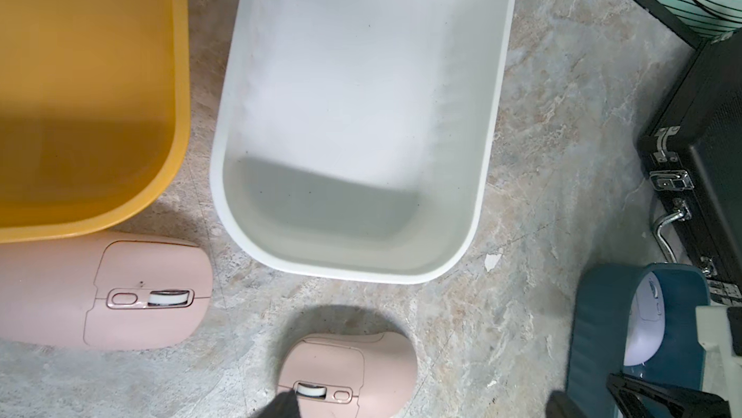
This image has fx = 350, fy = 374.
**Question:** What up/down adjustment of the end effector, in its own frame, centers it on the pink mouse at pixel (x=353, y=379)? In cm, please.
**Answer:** down: 11.8 centimeters

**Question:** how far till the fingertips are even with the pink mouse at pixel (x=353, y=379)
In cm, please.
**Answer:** 10.0 centimeters

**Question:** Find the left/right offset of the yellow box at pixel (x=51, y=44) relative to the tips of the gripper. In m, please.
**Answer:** left: 0.192 meters

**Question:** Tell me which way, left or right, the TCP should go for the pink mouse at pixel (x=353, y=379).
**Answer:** left

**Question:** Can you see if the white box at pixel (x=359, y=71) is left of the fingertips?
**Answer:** yes

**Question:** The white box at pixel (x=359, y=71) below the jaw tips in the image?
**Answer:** no

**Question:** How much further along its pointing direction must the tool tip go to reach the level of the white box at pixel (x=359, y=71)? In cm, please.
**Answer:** 21.4 centimeters

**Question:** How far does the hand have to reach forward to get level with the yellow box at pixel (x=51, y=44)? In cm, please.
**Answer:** 13.7 centimeters

